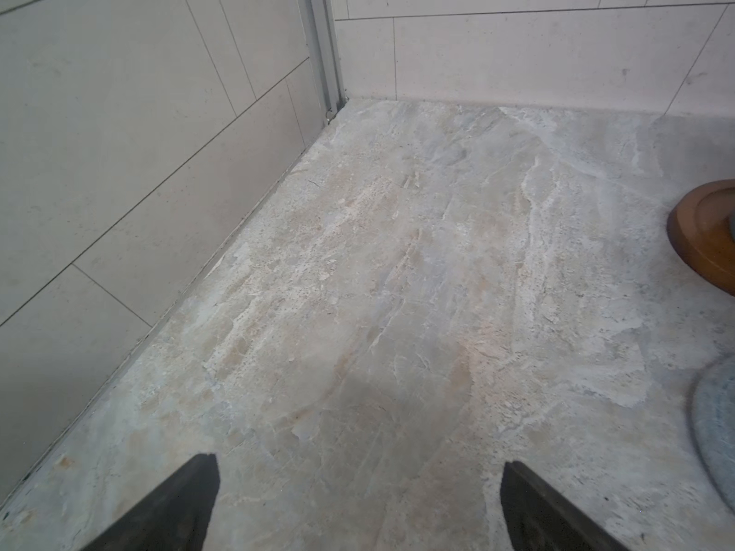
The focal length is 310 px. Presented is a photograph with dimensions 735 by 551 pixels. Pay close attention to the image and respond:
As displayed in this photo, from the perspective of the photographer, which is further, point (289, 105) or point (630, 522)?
point (289, 105)

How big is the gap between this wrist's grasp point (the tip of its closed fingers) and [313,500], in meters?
0.094

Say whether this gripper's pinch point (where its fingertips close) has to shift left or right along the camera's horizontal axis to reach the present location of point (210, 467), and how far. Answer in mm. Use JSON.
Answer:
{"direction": "left", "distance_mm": 42}

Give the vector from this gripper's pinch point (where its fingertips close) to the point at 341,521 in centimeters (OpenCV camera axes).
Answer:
(-1.0, 6.3, 6.2)

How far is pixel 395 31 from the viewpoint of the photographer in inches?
16.05

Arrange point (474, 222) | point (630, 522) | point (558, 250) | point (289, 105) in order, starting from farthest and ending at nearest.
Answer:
1. point (289, 105)
2. point (474, 222)
3. point (558, 250)
4. point (630, 522)

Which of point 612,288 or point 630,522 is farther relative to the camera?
point 612,288

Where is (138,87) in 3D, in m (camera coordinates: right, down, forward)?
(-0.190, -0.146, 0.262)

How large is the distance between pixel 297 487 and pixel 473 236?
21.0 cm

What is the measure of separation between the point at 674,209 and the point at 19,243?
0.472 meters

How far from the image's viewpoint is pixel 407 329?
215mm

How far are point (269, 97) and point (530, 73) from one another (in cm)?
31.3

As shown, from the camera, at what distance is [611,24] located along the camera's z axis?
329 mm

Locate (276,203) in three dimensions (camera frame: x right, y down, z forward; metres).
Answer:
(-0.095, -0.069, 0.322)

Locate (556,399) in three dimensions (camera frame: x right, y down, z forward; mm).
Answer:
(108, 67, 176)

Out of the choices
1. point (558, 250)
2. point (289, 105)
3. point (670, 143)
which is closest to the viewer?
point (558, 250)

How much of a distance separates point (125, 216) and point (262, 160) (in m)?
0.178

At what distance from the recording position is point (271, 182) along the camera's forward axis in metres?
0.425

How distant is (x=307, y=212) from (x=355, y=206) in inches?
1.91

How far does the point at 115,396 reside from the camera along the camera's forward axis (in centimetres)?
21.1

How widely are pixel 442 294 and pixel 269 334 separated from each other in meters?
0.131

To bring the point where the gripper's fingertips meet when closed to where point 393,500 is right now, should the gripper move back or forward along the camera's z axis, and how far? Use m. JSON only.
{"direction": "forward", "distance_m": 0.065}

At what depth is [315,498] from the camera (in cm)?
16.1

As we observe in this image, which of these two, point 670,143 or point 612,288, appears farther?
point 670,143

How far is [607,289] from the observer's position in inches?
8.45

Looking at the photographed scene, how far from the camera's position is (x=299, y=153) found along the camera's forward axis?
463 mm

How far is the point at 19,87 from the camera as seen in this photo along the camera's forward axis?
7.87 inches
